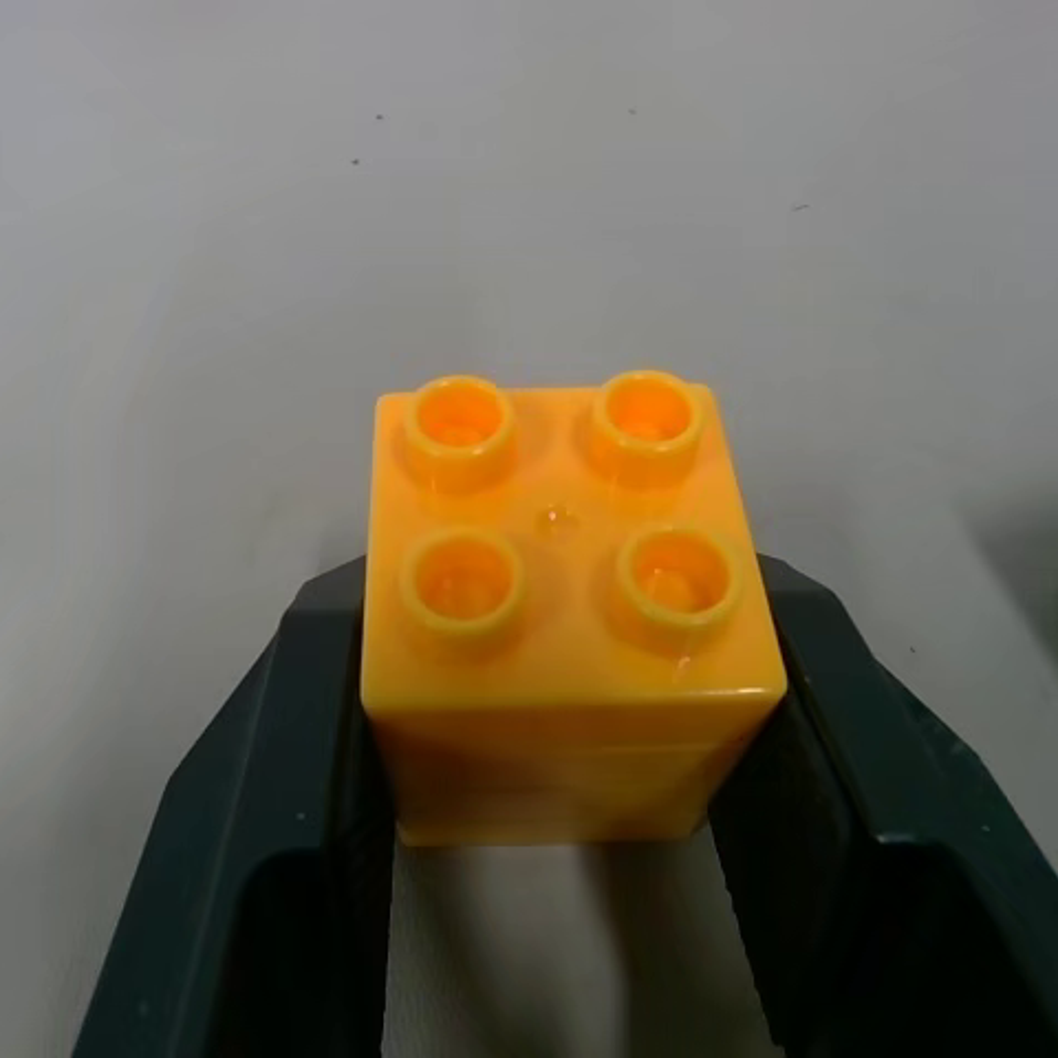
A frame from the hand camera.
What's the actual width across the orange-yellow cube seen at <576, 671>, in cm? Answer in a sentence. Side to side, the width of the orange-yellow cube seen at <576, 671> is about 3.2 centimetres.
